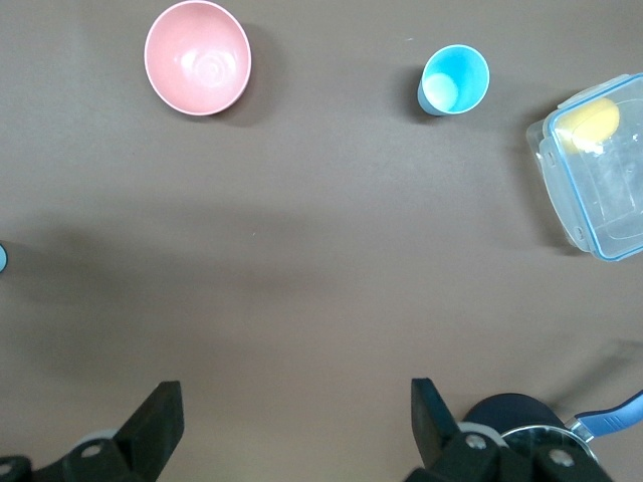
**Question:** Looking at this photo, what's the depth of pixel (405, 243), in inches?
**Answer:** 22.0

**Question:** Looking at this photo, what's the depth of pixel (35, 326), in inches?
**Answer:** 23.8

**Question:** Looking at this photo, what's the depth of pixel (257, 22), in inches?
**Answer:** 20.2

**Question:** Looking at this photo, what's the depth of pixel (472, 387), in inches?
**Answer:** 23.4

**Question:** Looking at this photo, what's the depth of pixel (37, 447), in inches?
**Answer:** 25.4

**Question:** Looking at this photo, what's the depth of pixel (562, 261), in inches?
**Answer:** 21.8

